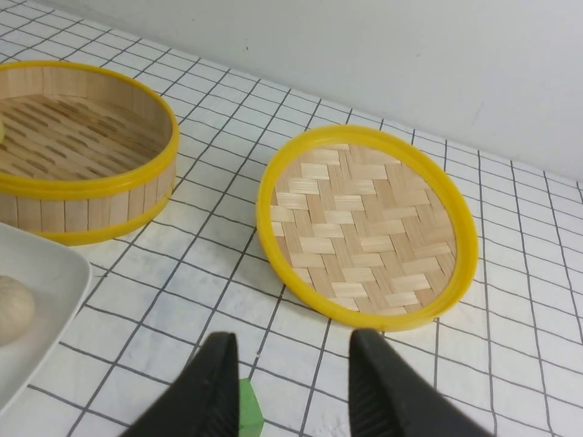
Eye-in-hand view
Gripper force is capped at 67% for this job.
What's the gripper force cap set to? 67%
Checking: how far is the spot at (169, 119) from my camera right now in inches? 22.3 inches
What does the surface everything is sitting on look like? It's white with a grid of thin dark lines, like square tiles.
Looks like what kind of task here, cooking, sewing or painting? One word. Cooking
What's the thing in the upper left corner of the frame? round bamboo steamer basket
